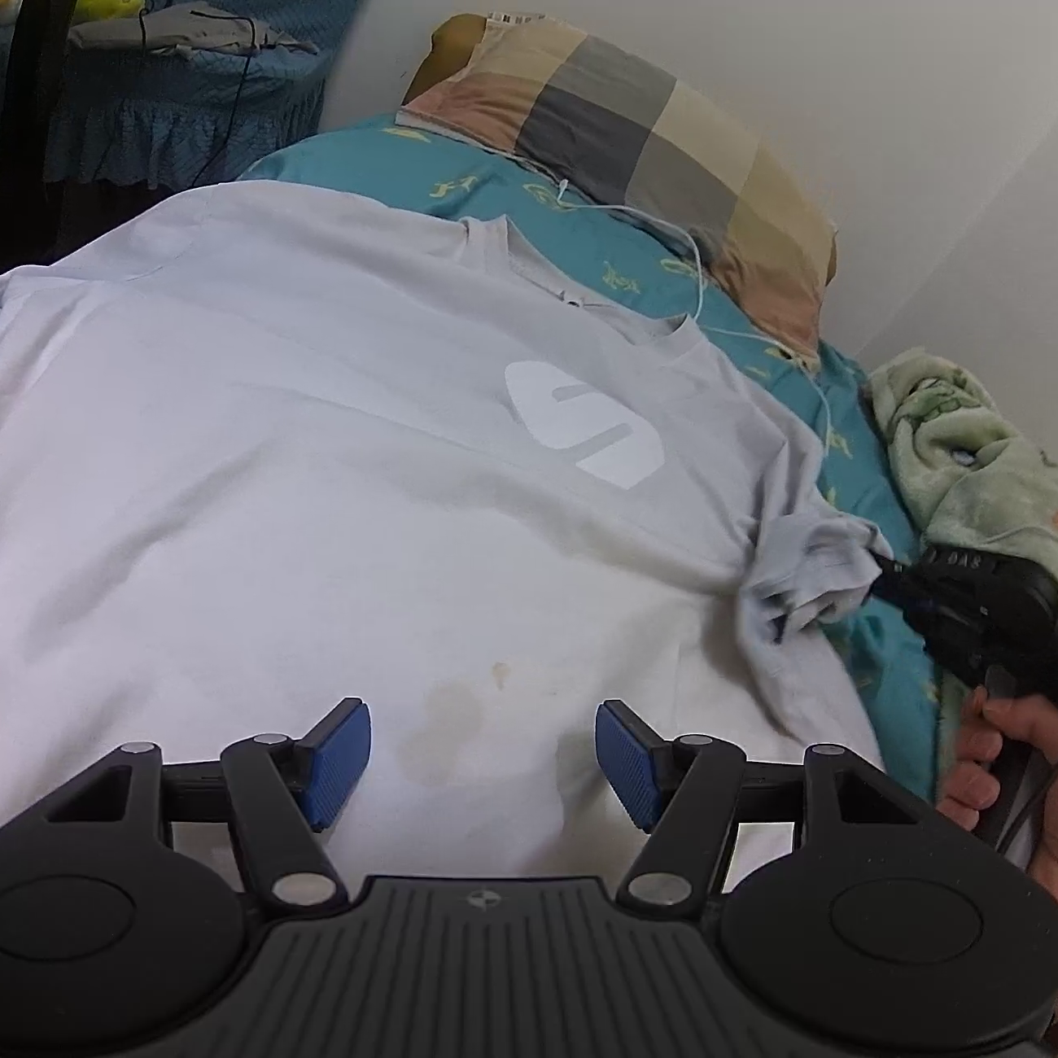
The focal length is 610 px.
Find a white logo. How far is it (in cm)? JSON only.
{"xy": [584, 423], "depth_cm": 29.1}
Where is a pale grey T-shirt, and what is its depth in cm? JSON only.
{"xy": [282, 456], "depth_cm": 19.8}
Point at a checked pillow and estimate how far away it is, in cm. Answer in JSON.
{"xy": [649, 137], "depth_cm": 69.9}
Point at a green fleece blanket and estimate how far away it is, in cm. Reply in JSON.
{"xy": [968, 440], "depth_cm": 58.7}
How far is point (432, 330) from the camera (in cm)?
29.6
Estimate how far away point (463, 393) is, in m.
0.27
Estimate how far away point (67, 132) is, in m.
0.53
